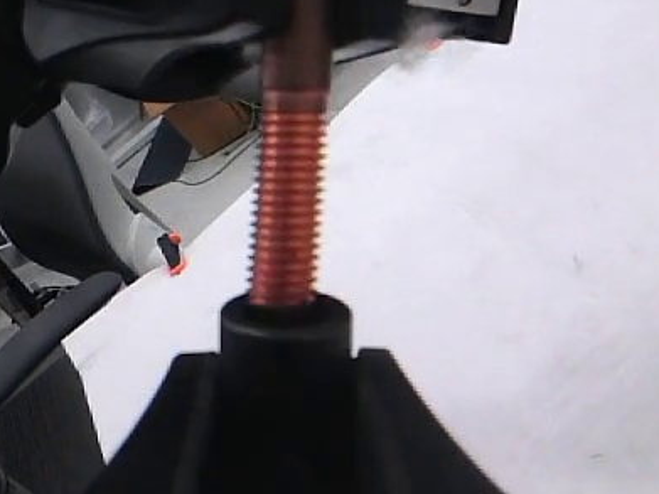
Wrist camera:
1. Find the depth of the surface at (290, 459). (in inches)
4.1in.
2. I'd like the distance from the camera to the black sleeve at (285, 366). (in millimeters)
102mm.
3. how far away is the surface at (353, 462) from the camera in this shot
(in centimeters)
10.4cm.
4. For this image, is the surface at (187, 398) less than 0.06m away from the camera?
No.
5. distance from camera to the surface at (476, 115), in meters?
0.656m.
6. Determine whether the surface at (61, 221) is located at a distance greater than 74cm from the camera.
Yes.
